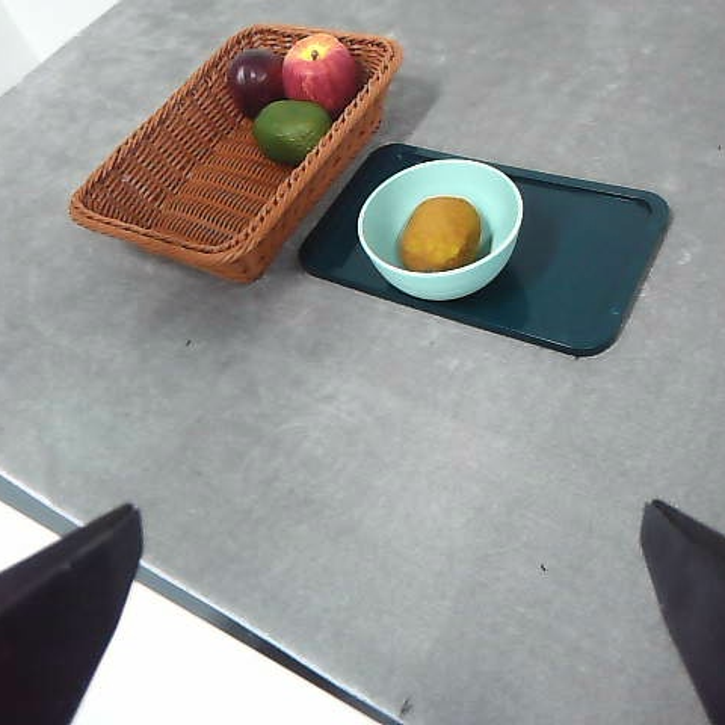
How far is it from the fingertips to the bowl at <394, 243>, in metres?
Something like 0.419m.
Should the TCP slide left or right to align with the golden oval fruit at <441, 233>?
Should be right.
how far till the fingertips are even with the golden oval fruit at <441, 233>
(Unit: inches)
Roughly 15.3in.
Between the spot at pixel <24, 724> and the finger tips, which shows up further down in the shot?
In the shot, the spot at pixel <24, 724> appears further down.
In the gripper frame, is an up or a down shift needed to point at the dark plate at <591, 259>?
Move down.
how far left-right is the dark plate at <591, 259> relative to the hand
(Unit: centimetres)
Maybe 15.1cm right.
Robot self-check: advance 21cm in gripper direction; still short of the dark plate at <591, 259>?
Yes.
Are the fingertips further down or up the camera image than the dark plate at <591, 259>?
The fingertips are further down in the camera image.
